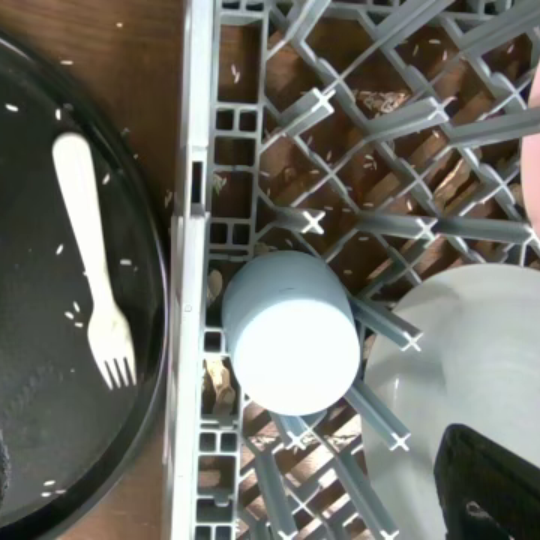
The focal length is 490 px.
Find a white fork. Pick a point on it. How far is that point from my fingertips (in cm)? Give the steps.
Where the fingertips would meet: at (213, 447), depth: about 9.5 cm
White fork: at (110, 336), depth: about 30.7 cm
Forward = object depth - fingertip depth = 30.7 - 9.5 = 21.2 cm
Right of the fingertips: about -6.6 cm
Down from the fingertips: about 0.8 cm
Total distance = sqrt(forward^2 + right^2 + down^2) = sqrt(21.2^2 + (-6.6)^2 + 0.8^2) = 22.2 cm
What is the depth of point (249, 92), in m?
0.29
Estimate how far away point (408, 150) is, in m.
0.31
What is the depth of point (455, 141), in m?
0.29
